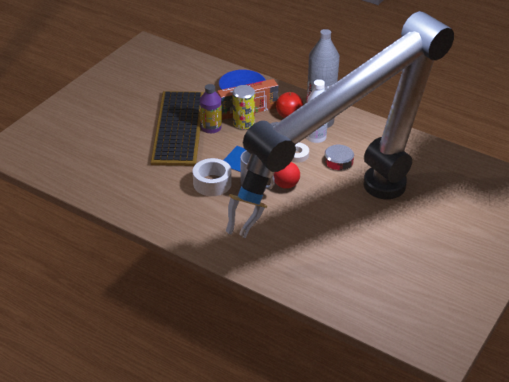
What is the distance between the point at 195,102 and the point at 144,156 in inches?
11.18

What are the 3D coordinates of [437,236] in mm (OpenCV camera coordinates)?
(484, 121, 2472)

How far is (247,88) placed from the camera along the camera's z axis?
2771 millimetres

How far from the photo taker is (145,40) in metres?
3.202

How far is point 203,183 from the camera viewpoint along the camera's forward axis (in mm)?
2564

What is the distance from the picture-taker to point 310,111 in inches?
89.64

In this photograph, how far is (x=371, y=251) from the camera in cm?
242.9

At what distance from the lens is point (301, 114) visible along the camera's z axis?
2275 mm

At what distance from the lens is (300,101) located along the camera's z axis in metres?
2.825

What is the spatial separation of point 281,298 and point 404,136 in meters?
0.559

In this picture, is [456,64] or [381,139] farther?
[456,64]

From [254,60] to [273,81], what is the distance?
4.560 ft

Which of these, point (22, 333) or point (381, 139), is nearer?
point (381, 139)

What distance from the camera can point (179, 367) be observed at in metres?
2.909

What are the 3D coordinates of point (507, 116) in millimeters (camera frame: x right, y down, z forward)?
(1059, -312, 3923)

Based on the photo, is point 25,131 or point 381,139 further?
point 25,131

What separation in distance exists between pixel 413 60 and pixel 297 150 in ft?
1.727
